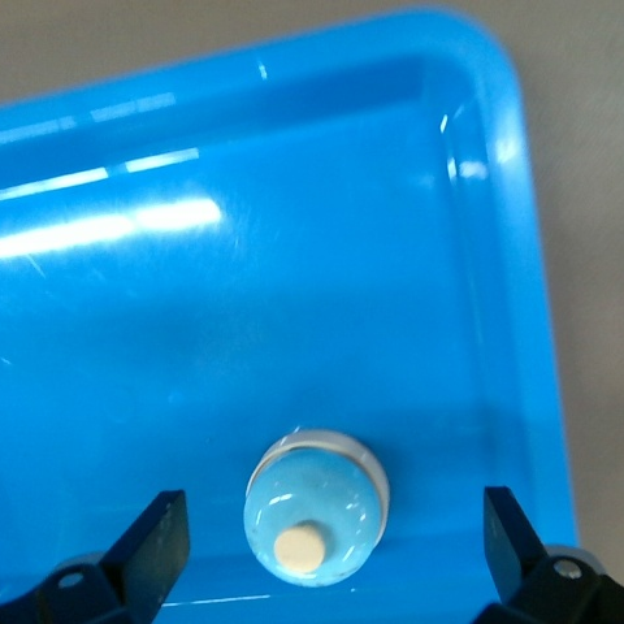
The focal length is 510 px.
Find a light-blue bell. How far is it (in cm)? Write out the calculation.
Pixel: (317, 507)
Opposite edges: (297, 584), (335, 432)
Size in pixels = √((335 - 297)² + (584 - 432)²) = 157 px
Actual size ≈ 6.3 cm
Distance = focal length · actual size / size in pixels = 510 · 6.3 / 157 = 20.5 cm
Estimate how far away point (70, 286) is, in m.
0.231
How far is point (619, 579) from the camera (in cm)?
23.3
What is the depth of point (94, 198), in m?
0.223
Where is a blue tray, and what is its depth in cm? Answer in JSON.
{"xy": [521, 259], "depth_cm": 18.3}
